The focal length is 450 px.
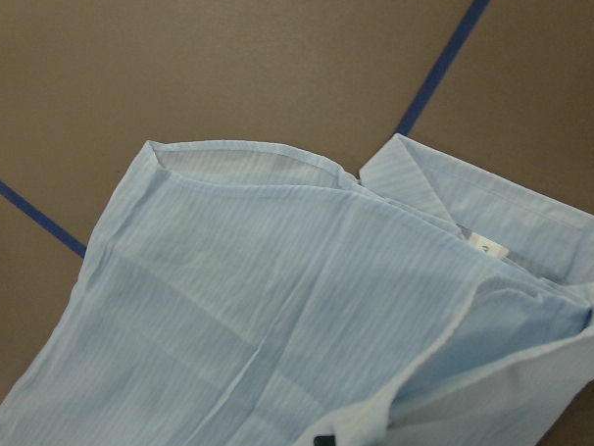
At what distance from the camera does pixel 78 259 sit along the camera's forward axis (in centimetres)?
38.4

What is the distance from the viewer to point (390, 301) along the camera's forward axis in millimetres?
309

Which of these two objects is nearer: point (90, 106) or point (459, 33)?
point (459, 33)

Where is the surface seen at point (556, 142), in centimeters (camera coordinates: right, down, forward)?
(16.8, -5.2, 29.3)

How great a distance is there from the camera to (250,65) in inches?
13.89

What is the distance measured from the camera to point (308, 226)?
327mm

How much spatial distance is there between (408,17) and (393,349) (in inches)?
9.23

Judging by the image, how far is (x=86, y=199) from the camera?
38.6 centimetres

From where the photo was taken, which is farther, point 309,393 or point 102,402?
point 102,402

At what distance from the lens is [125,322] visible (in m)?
0.367

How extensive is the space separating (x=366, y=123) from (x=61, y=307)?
294mm

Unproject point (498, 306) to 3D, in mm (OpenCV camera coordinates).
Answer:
(124, 52, 280)

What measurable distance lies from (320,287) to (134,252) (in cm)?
15.8

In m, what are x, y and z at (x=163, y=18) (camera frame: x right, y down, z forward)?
(-0.112, -0.172, 0.379)

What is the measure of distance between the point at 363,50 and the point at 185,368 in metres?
0.273

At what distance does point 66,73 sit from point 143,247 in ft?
0.579

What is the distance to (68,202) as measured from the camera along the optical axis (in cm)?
39.1

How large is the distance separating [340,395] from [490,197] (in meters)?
0.168

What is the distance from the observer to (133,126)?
0.379m

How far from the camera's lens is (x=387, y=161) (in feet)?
1.029

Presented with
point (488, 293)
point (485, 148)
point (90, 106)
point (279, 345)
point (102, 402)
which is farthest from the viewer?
point (90, 106)

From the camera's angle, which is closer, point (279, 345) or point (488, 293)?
point (488, 293)

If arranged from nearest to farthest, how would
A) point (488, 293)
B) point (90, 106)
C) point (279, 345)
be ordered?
point (488, 293) < point (279, 345) < point (90, 106)
